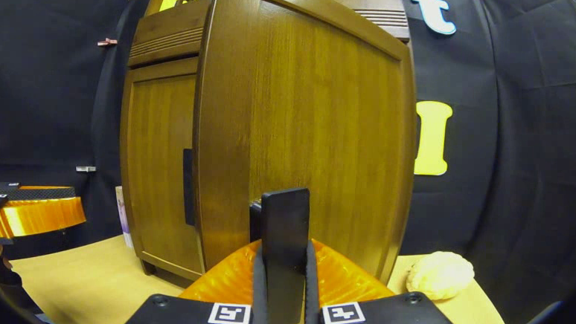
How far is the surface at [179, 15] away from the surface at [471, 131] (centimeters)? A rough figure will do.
106
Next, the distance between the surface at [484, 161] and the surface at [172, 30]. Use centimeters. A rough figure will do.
116
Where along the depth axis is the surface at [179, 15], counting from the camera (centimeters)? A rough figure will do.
36
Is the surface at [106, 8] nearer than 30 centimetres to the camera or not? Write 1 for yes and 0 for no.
0
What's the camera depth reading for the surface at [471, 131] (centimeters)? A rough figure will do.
75
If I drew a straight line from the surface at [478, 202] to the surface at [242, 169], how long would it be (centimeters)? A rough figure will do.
108
